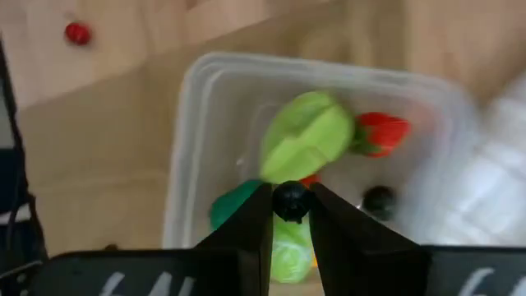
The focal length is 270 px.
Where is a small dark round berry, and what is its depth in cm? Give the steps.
Position in the image: (379, 204)
Edge pixels: (363, 199), (394, 205)
Apparent size = sqrt((394 - 363)**2 + (205 - 199)**2) = 32 px
Real size ~ 2.1 cm
Depth = focal length * real size / apparent size = 270 * 2.1 / 32 = 17.7 cm
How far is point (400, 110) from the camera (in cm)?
18.2
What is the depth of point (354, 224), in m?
0.069
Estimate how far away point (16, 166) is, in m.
0.344
